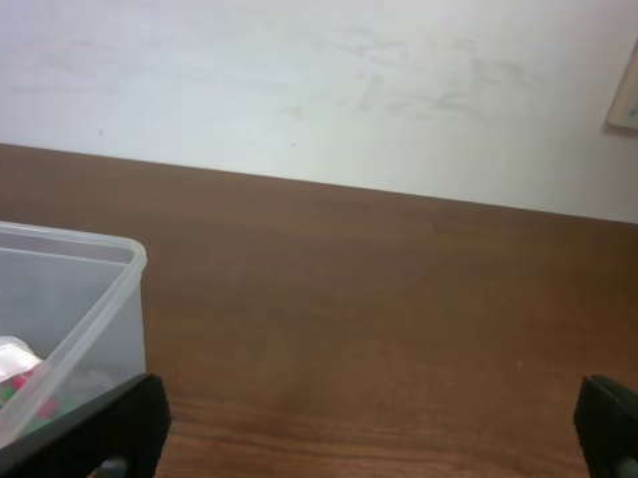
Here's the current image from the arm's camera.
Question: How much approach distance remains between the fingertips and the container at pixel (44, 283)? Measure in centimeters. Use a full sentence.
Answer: The fingertips would draw even with the container at pixel (44, 283) after a forward move of 15.9 centimeters.

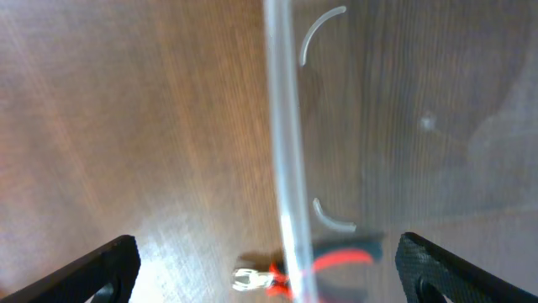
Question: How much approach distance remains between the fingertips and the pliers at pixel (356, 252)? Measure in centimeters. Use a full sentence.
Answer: The fingertips would draw even with the pliers at pixel (356, 252) after a forward move of 8.2 centimeters.

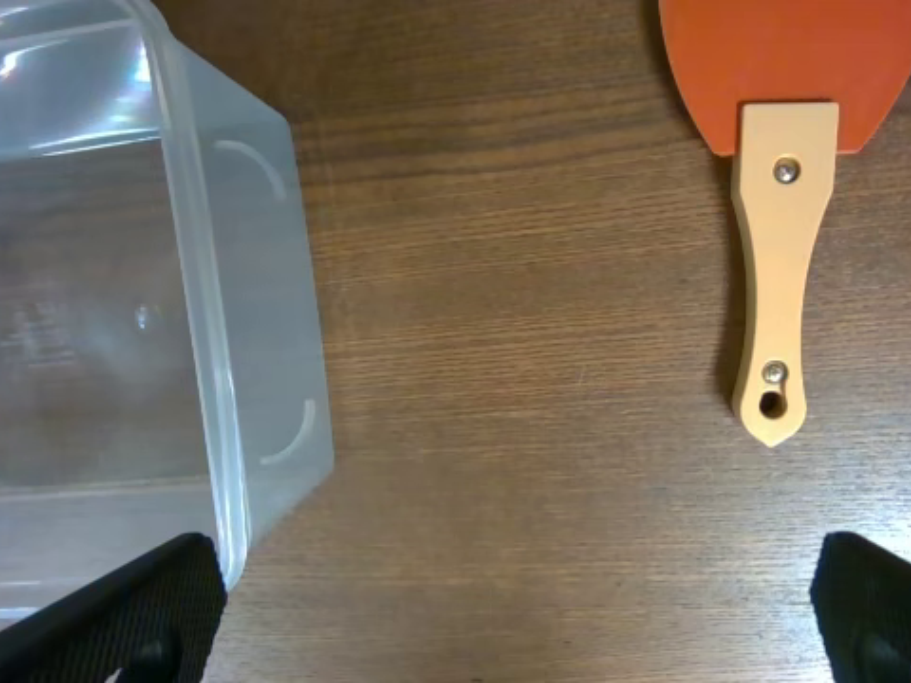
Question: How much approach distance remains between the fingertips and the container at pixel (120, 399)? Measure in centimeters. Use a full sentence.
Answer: The fingertips would draw even with the container at pixel (120, 399) after a forward move of 18.3 centimeters.

